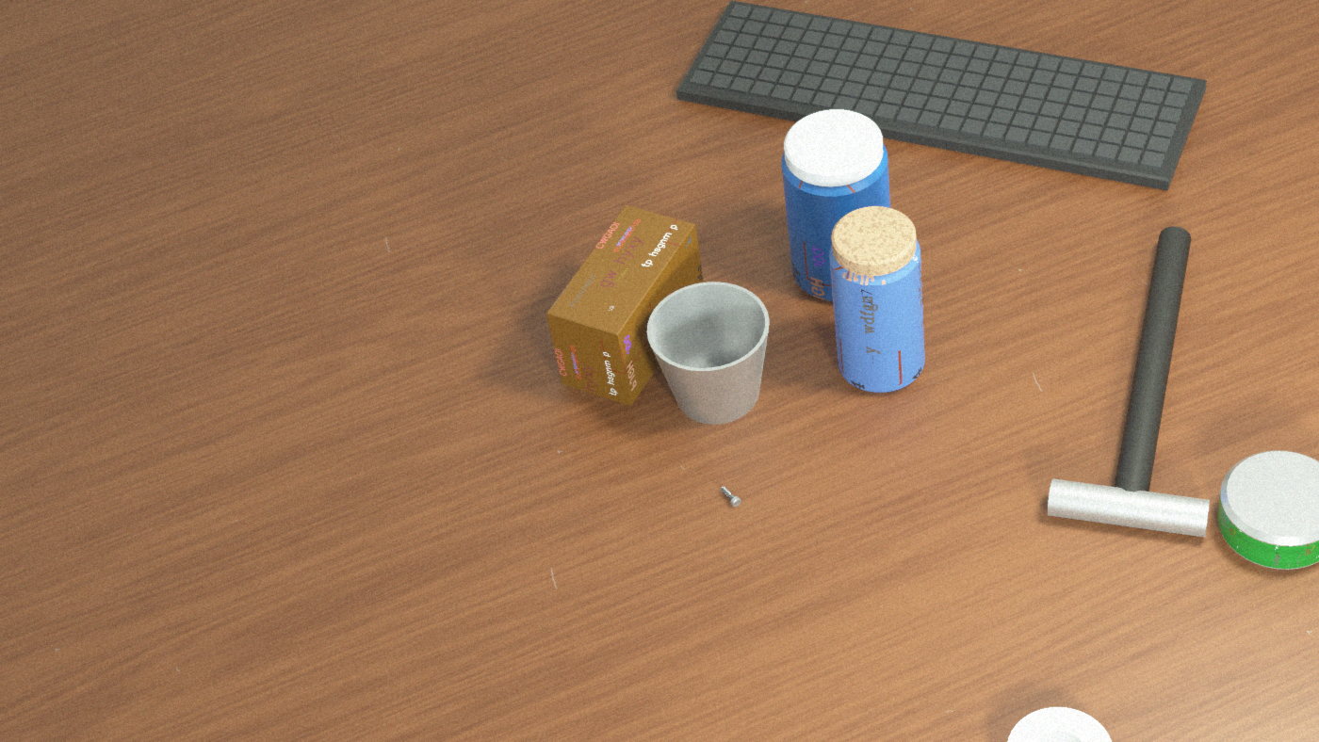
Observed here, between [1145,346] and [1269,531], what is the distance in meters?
0.20

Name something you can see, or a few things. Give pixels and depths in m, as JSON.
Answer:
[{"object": "box", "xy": [621, 302], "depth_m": 1.660}, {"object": "can", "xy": [1272, 509], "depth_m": 1.517}]

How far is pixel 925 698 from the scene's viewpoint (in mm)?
1488

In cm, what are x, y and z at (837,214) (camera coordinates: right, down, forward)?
(13.5, -11.9, 167.0)

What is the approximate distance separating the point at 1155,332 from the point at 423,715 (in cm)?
61.3

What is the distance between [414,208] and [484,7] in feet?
0.90

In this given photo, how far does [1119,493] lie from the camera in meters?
1.55

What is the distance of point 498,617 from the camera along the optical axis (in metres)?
1.58

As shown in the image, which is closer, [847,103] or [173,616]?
[173,616]

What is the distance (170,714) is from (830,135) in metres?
0.65

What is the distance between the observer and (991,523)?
1.58m

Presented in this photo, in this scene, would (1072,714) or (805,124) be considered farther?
(805,124)

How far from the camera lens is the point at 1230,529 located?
1525mm

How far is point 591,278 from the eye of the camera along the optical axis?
168.2 centimetres

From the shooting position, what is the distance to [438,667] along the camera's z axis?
1.55 metres

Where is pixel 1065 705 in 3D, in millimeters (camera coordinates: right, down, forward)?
(271, 224, 1471)

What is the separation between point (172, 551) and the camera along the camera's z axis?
5.423 feet
